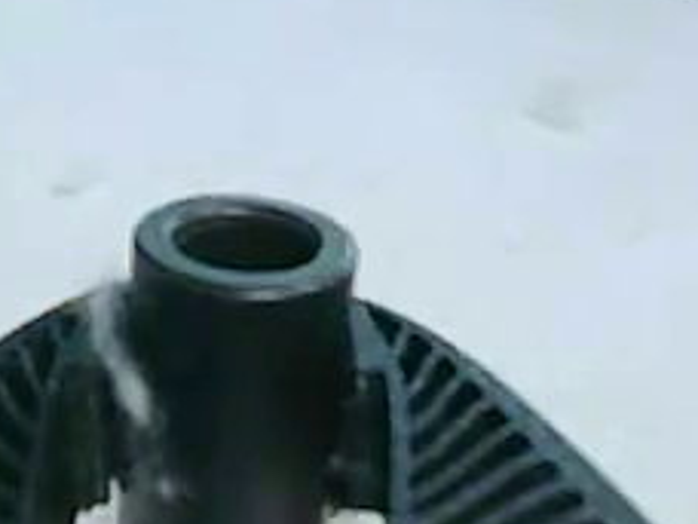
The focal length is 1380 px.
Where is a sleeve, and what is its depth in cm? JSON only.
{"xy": [234, 424], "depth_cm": 11.8}
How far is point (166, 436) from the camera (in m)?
0.120
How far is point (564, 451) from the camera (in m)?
0.107
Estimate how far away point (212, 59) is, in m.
0.410
